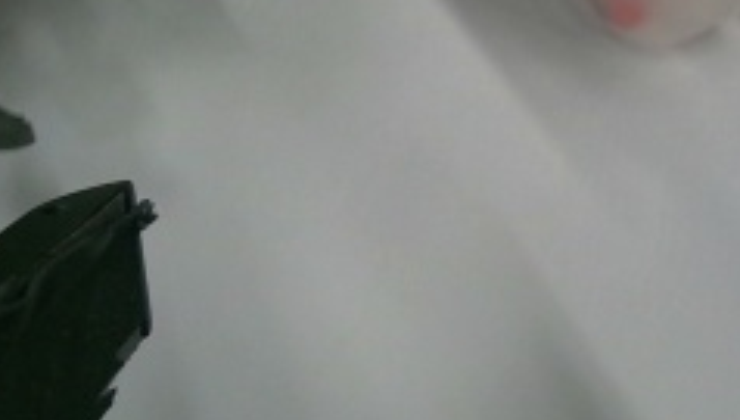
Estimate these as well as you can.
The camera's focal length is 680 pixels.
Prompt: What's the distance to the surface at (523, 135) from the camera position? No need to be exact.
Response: That's 8 inches.

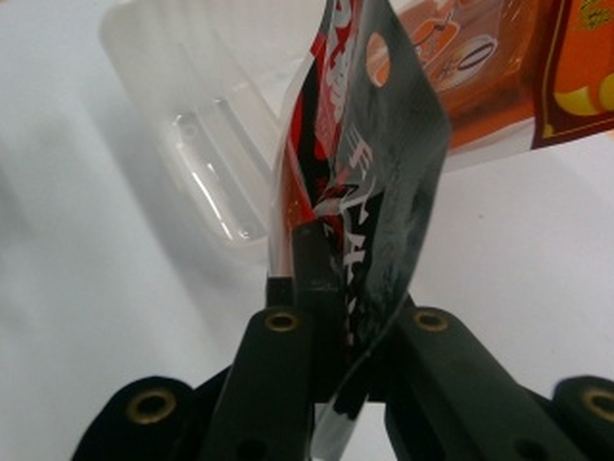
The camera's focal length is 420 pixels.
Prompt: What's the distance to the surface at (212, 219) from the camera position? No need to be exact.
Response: That's 11 inches.

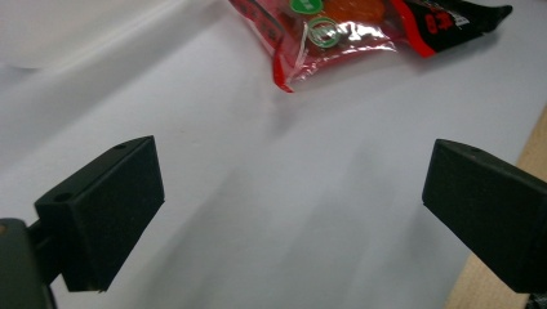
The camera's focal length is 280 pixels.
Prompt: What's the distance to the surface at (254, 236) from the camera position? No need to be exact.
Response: That's 5 inches.

